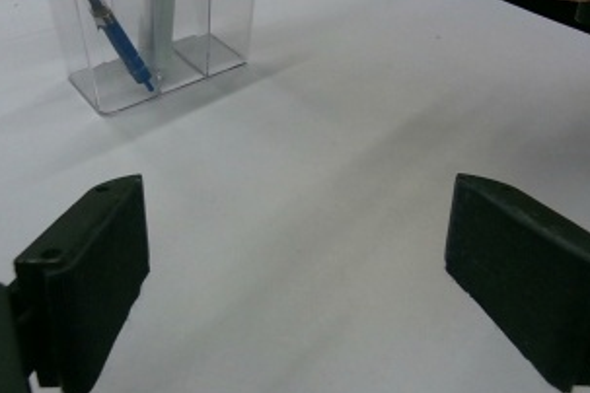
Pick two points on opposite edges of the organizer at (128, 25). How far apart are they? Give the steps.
Physical size ≈ 13.0 cm
Opposite edges: (57, 25), (250, 25)
Apparent size = 250 − 57 = 193 px
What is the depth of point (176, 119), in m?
0.287
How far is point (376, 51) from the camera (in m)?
0.384
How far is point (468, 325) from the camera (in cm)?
20.6
